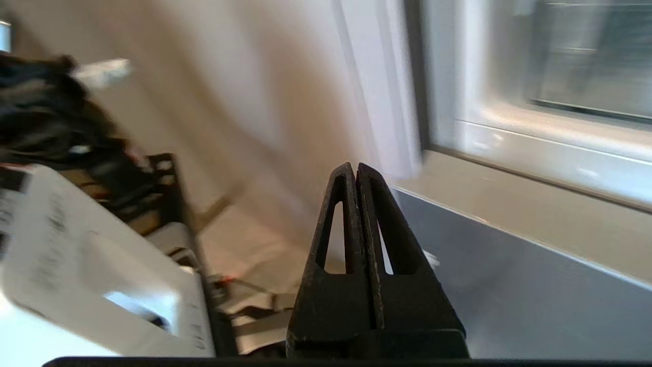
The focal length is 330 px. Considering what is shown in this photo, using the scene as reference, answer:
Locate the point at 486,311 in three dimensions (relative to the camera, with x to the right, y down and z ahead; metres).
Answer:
(0.184, 0.146, 0.374)

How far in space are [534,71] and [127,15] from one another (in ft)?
2.377

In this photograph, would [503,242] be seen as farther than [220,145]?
No

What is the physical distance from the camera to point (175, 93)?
0.822 m

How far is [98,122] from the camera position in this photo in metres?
0.468

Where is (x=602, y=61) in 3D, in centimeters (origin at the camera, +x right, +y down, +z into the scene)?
(17.8, -7.8, 20.9)

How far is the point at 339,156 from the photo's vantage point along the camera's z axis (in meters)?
0.519

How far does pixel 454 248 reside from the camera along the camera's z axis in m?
0.320

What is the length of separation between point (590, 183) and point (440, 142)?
12.2 cm

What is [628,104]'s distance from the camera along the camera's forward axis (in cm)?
21.6

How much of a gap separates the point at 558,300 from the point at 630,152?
0.426 ft

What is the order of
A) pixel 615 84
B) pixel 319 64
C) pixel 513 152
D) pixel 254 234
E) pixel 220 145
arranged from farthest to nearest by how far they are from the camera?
pixel 254 234 > pixel 220 145 > pixel 319 64 > pixel 513 152 > pixel 615 84

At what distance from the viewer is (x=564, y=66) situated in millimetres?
224

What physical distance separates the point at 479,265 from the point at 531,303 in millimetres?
55

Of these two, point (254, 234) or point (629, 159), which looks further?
point (254, 234)

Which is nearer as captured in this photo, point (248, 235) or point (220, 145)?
point (220, 145)

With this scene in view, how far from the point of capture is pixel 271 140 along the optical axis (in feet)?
2.120

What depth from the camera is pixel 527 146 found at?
0.267 metres

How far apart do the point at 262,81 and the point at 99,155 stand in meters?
0.259

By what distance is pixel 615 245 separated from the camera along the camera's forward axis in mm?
220

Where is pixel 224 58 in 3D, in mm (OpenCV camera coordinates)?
(-160, -198, 523)

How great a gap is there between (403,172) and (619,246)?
16.8cm

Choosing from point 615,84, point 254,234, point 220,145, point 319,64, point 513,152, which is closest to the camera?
point 615,84
